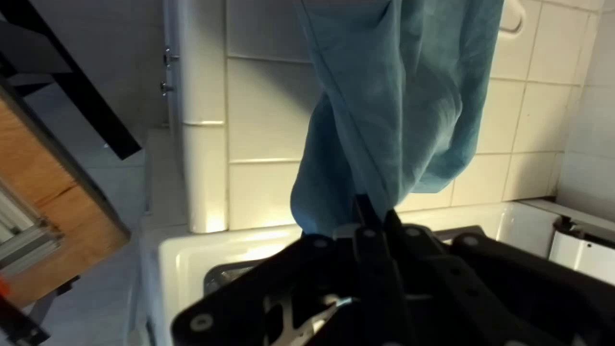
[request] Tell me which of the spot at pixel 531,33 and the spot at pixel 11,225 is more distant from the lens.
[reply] spot at pixel 531,33
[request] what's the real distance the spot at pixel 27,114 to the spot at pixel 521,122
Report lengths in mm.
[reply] 691
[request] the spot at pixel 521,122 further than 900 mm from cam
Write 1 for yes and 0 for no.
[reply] 0
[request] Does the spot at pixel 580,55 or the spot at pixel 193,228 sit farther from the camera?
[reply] spot at pixel 580,55
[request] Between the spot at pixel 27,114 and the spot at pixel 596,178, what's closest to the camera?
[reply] spot at pixel 27,114
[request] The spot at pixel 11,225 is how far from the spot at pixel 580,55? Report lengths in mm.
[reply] 824
